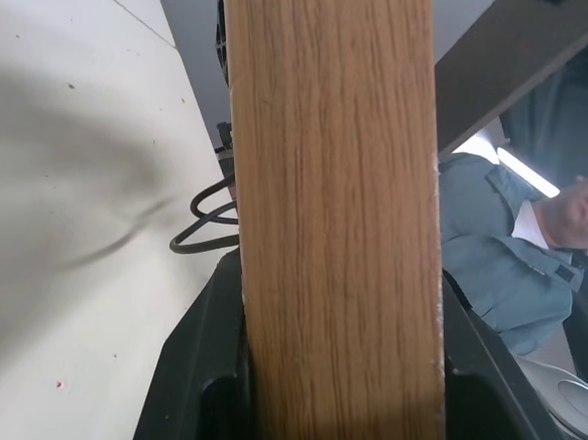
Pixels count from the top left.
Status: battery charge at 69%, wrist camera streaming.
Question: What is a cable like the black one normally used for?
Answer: A cable like that normally carries power or signals between devices.

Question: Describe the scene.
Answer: A light brown wood-grain piece fills the middle of the view, held in front of a dark gripper. A pale, speckled surface with a dark looped cable is on the left. On the right, part of a person in blue-grey clothing can be seen.

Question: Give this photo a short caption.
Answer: A wood-grain piece seen up close from a gripper's camera, with a person in the background.

Question: I wonder if the light wood rail near [333, 228] is further away from the camera than pixel [37, 149]. (yes/no)
Answer: No

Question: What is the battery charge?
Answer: The battery charge is 69%.

